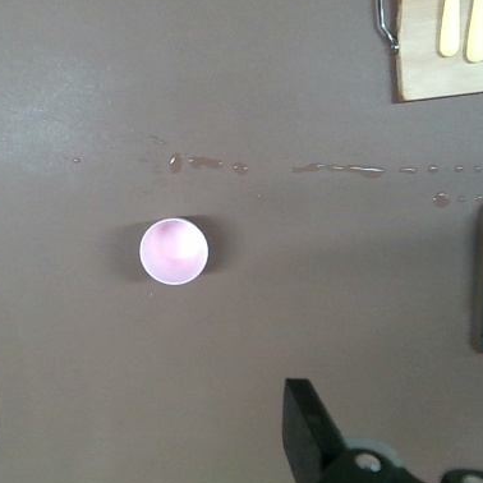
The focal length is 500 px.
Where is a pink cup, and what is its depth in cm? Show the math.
Location: (173, 244)
Edges: (139, 251), (207, 251)
Size in pixels = 207 − 139 = 68 px
Physical size ≈ 8.4 cm
Depth = focal length × physical size / size in pixels = 500 × 8.4 / 68 = 61.8 cm
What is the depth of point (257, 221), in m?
0.640
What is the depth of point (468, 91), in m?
0.600
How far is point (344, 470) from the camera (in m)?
0.102
